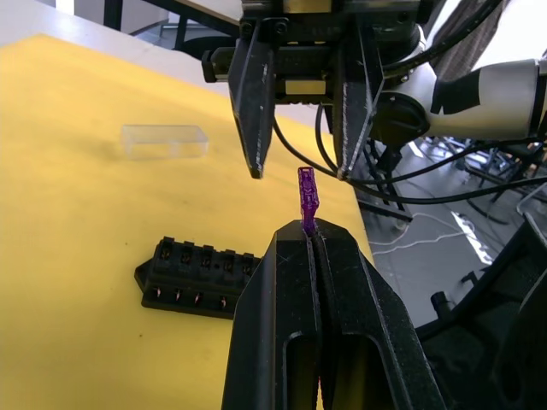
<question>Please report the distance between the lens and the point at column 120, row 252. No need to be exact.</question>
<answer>~25 centimeters</answer>
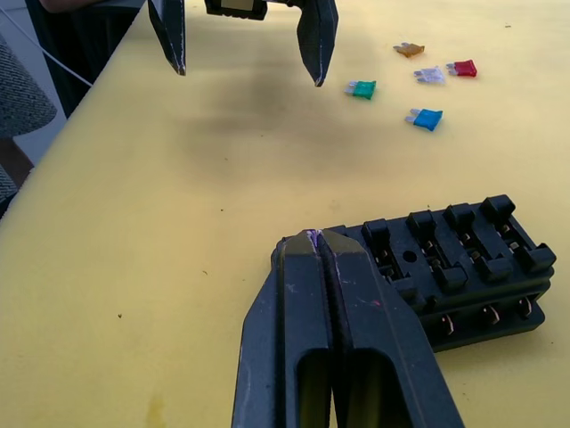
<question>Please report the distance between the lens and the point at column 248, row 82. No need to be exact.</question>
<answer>~25 centimeters</answer>
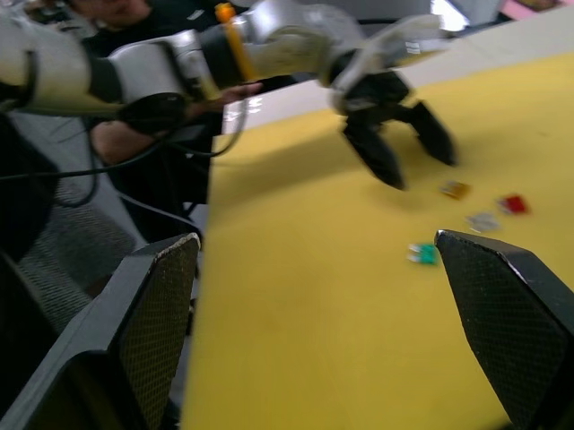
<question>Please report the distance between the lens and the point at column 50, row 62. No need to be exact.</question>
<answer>~28 centimeters</answer>
